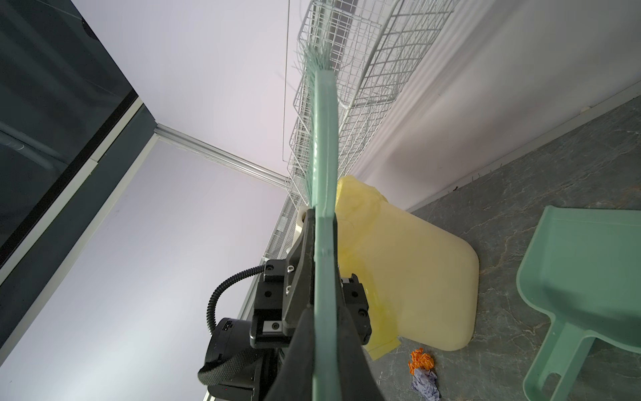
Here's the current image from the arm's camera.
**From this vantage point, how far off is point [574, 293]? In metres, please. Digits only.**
0.250

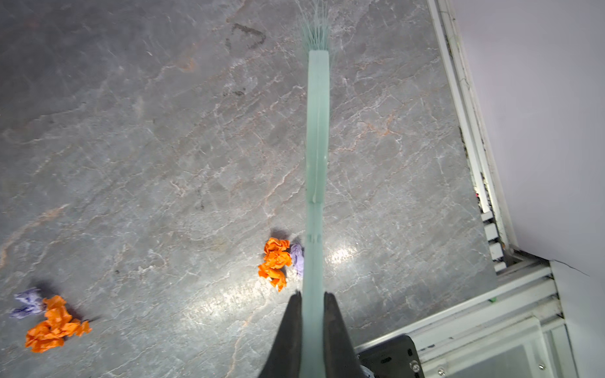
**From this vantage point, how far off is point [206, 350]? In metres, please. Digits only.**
0.306

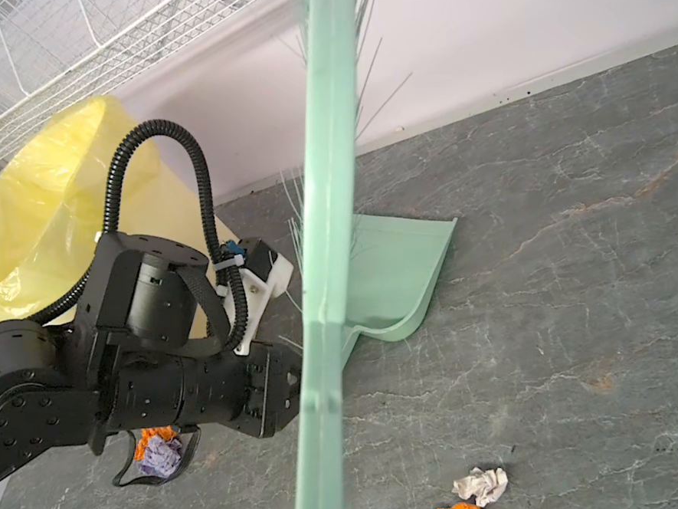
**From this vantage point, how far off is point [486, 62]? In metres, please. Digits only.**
0.585

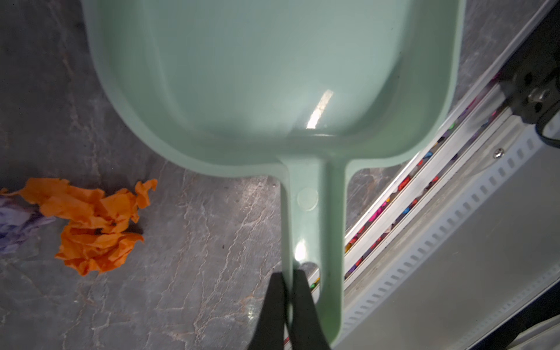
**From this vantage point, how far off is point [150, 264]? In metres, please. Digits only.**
0.145

